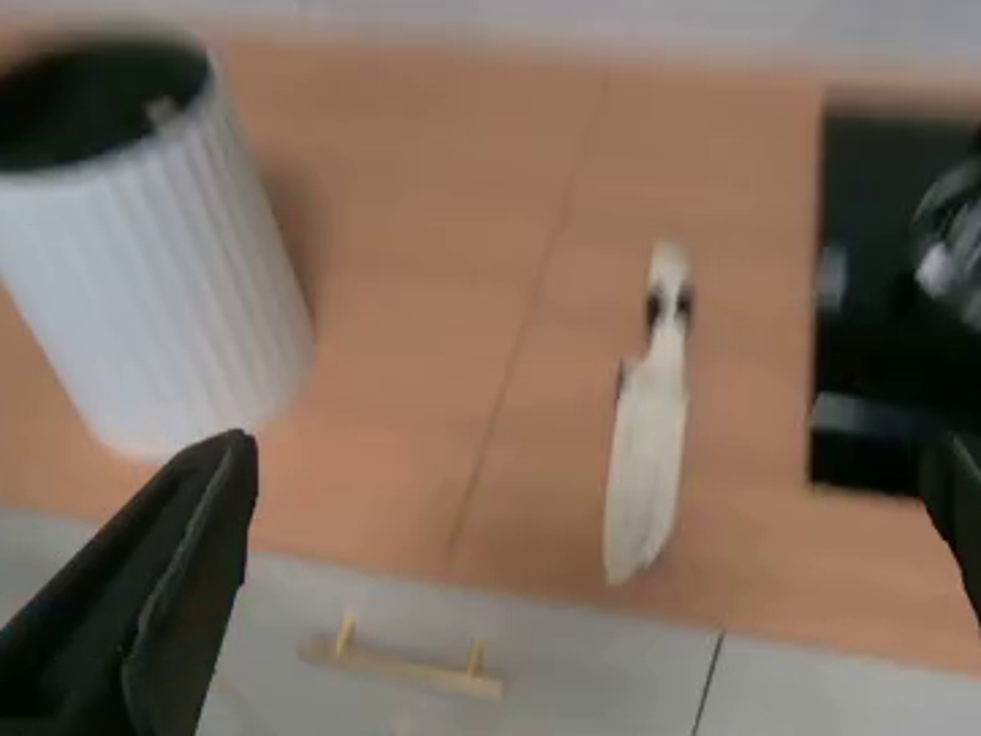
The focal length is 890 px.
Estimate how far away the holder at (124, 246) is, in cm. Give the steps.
True size ≈ 13.8 cm
Opposite edges: (13, 294), (263, 187)
Apparent size = √((263 − 13)² + (294 − 187)²) = 272 px
Depth = focal length × true size / apparent size = 890 × 13.8 / 272 = 45.2 cm
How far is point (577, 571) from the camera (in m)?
0.493
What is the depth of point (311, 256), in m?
0.666
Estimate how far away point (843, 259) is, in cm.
63.3
